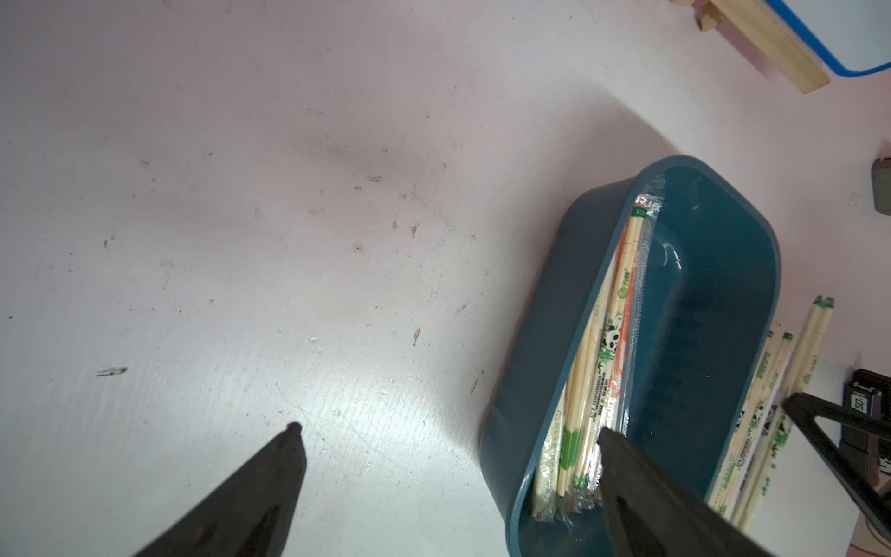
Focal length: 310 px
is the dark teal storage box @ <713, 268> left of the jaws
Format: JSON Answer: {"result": false}
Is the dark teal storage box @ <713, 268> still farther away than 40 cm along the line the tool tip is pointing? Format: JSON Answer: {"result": false}
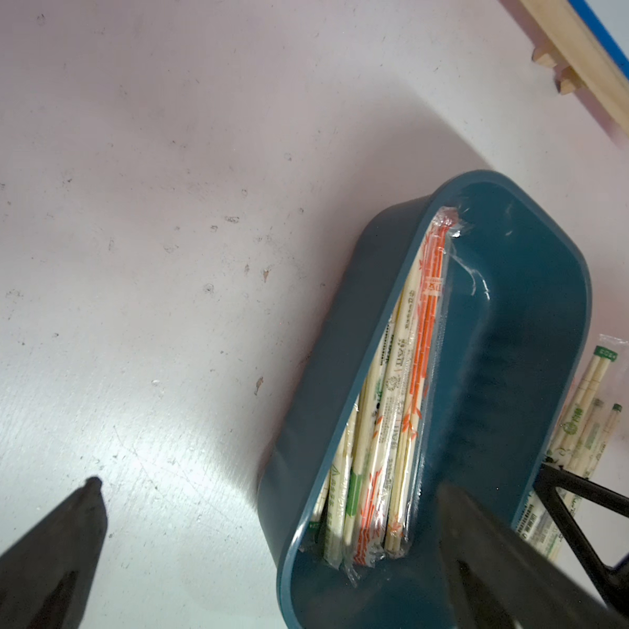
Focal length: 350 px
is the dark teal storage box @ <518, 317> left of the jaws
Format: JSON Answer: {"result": false}
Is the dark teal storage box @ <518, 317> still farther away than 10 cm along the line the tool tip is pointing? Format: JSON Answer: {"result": true}
